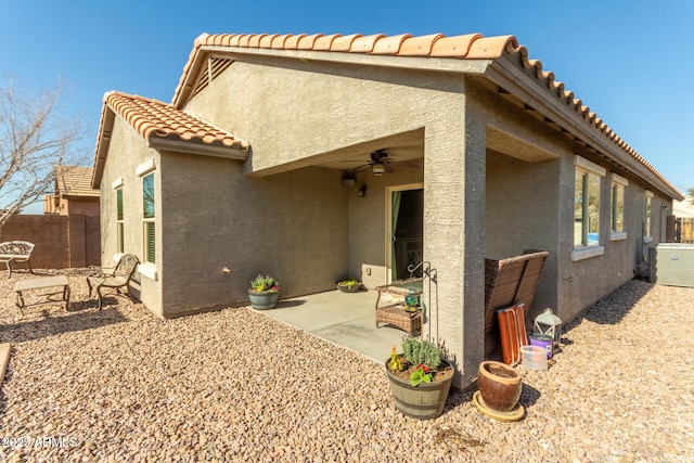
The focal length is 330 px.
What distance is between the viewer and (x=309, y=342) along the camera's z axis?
4941mm

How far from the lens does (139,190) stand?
7441 millimetres

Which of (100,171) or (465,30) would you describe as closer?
(465,30)

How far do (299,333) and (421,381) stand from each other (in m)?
2.76

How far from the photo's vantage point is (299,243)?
7840mm

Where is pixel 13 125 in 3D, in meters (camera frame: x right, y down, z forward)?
(-12.19, -3.88, 11.97)

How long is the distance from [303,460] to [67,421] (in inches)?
89.0

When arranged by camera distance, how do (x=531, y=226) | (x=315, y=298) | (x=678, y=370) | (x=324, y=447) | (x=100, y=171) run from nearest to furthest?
(x=324, y=447)
(x=678, y=370)
(x=531, y=226)
(x=315, y=298)
(x=100, y=171)

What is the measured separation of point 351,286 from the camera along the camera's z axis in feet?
27.3

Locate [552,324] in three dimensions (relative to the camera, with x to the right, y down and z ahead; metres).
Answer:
(2.82, 1.28, 4.50)

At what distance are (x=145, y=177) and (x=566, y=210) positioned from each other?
26.7ft

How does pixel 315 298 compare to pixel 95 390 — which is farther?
pixel 315 298

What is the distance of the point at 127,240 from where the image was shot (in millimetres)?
8641

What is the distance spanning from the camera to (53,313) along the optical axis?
6398 mm

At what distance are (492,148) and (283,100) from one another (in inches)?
141

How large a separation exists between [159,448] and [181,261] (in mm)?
4002

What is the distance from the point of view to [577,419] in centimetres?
309

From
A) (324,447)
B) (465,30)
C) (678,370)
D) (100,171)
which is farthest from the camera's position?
(100,171)

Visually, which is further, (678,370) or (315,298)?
(315,298)

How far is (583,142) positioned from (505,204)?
1.59 metres

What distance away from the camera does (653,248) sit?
9773 millimetres

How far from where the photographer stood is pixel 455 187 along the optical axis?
3.36m

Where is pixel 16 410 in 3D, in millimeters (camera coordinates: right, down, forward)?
(-3179, 1723, 3152)
